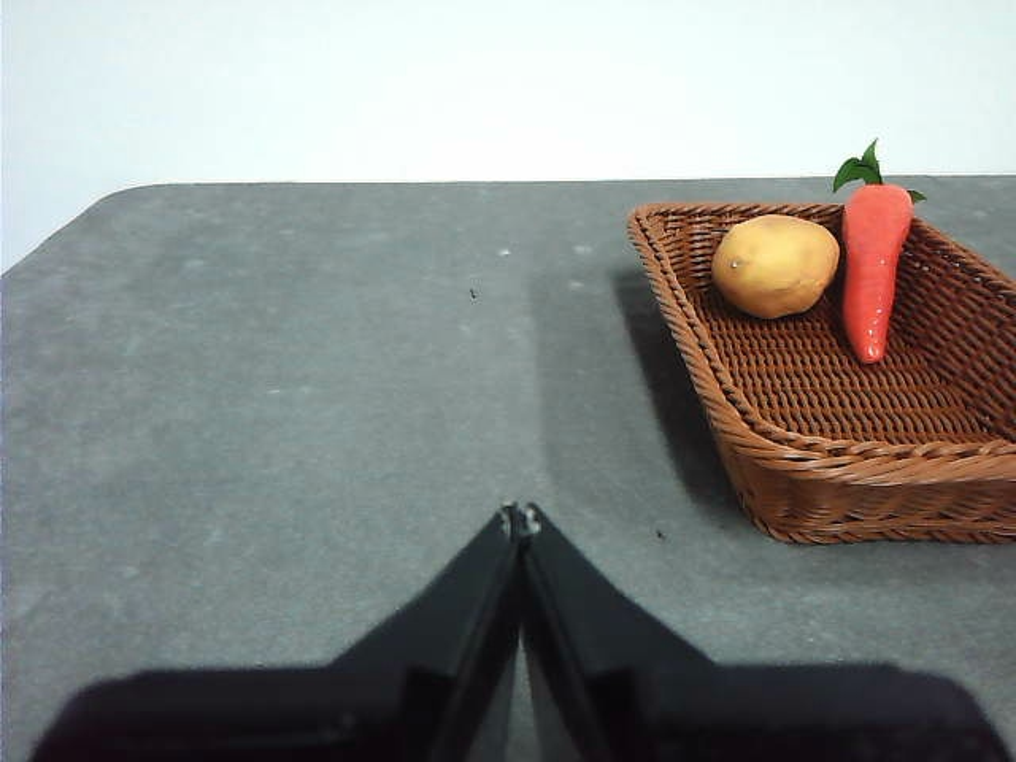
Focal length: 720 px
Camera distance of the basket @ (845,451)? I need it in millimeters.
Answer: 254 mm.
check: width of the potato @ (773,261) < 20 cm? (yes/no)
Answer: Yes.
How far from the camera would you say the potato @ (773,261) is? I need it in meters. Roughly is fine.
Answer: 0.41 m.
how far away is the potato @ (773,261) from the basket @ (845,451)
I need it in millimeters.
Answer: 186 mm.
